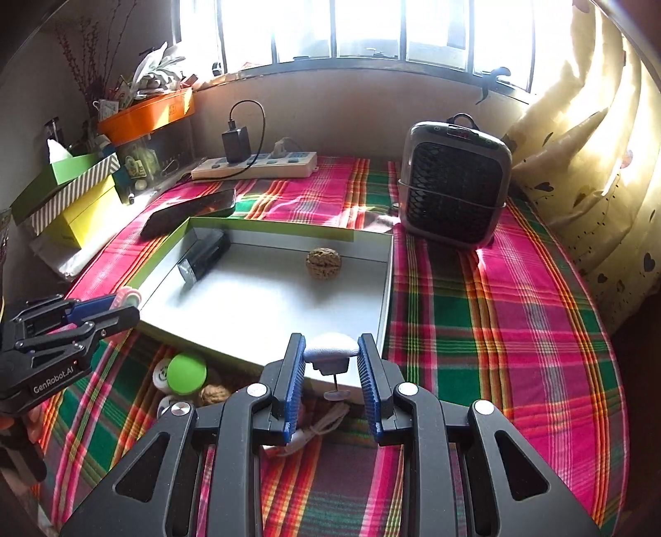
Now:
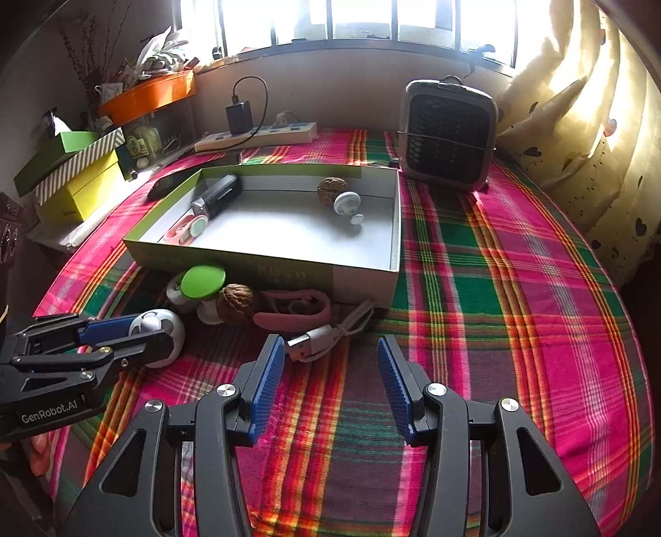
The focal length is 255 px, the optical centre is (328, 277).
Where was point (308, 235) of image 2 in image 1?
[293, 313]
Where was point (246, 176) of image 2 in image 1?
[234, 230]
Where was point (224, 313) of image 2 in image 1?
hidden
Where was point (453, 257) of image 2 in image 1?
[441, 344]
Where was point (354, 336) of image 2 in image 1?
[326, 435]
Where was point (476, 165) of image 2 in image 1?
[482, 224]
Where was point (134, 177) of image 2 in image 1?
[131, 201]
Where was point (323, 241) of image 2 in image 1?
[307, 323]
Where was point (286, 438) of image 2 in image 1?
[262, 513]
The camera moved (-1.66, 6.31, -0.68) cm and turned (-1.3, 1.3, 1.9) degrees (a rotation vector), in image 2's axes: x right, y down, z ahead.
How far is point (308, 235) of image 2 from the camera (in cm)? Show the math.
Match in image 1: (293, 313)
Lens distortion: small
Without the rotation = (293, 313) rotated by (1.3, -1.3, -1.9) degrees = (288, 308)
Shift in y = 308 − 235 = 73 px
Pixels from centre = 308 − 277 = 31 px
Depth = (focal length × move down − pixels from centre × move ahead) ÷ shift = (255 × 6.31 − 31 × (-0.68)) ÷ 73 = (1609.05 − (-21.08)) ÷ 73 = 1630.13 ÷ 73 = 22.3 cm
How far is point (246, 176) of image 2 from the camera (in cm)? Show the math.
Match in image 1: (234, 230)
Lens distortion: too large to triangulate
Estimated depth ≈ 27.0 cm
